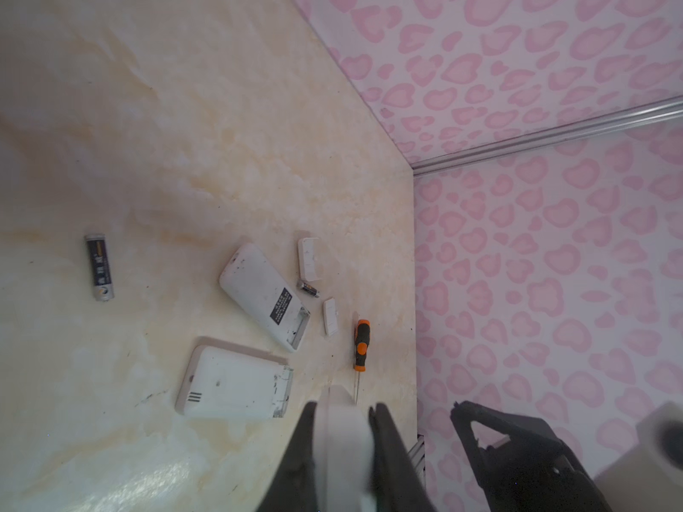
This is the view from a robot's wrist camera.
Query: nearer the camera? the spot at (658, 48) or the spot at (109, 171)
Result: That would be the spot at (109, 171).
Query: In this photo, does the spot at (640, 151) lie less than 45 cm from the point the shot was taken from?
Result: No.
Query: Compare the spot at (358, 135) with the spot at (174, 96): which one is closer to the camera?
Result: The nearer one is the spot at (174, 96).
Query: Along the viewing direction, how far away is the spot at (596, 103), in cm?
Result: About 63.6 cm.
Query: The spot at (477, 24) is how far from the camera, in cm?
Result: Around 47.6 cm.
